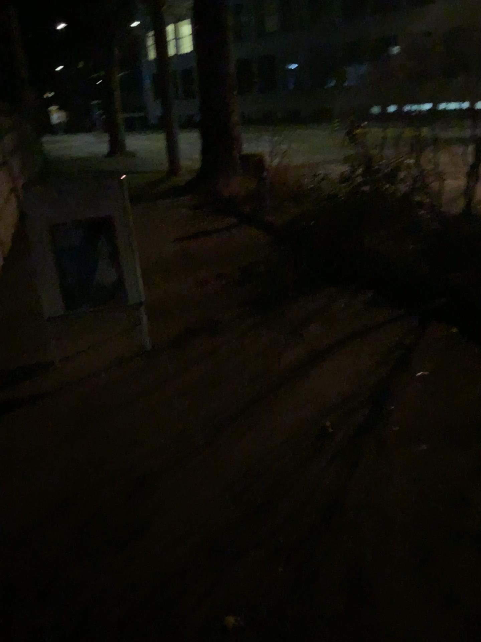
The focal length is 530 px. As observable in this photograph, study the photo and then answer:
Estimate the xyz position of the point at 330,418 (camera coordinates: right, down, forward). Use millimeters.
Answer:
(458, 526, 2662)

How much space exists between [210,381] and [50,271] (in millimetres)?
1276

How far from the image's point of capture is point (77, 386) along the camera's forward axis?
128 inches

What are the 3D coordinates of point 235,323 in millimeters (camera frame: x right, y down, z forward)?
(-30, 73, 4062)

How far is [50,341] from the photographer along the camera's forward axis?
156 inches

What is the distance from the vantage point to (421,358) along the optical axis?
128 inches

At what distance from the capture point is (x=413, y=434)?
2475mm

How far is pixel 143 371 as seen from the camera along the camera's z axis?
11.1 feet

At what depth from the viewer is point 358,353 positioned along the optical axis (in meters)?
3.37

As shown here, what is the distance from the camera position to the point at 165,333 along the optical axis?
397 cm

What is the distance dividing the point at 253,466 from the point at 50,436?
1090mm

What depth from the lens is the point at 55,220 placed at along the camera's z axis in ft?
11.2

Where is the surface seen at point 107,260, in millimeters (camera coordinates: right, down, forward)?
(-877, -354, 3531)

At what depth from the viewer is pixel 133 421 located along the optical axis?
2.79 metres

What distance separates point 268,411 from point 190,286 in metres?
2.42
